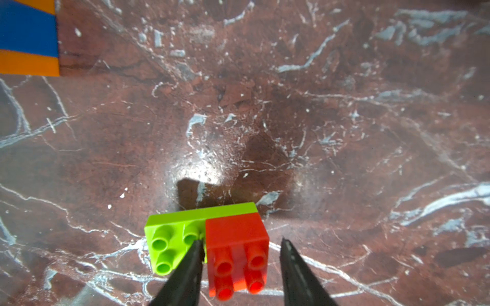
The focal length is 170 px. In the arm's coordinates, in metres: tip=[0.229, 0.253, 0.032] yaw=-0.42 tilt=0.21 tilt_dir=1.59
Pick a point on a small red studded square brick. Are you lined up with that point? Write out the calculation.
Small red studded square brick: at (236, 228)
Spot straight below the gripper: (241, 248)
Offset right in the image ~ -0.003 m
Offset up in the image ~ 0.012 m
Image right, in the arm's axes = (cos(yaw), sin(yaw)) = (cos(-0.42), sin(-0.42)) = (0.913, -0.408)
Image up, in the arm's axes = (-sin(yaw), cos(yaw)) = (0.408, 0.913)
Move = offset right * image right + offset up * image up = -0.003 * (0.913, -0.408) + 0.012 * (0.408, 0.913) = (0.002, 0.012) m
Target = tip + move = (0.229, 0.253) + (0.002, 0.012) = (0.231, 0.265) m
Length of the move = sqrt(0.002**2 + 0.012**2) = 0.012 m
Lined up (within 0.02 m)? 0.012 < 0.02, so yes
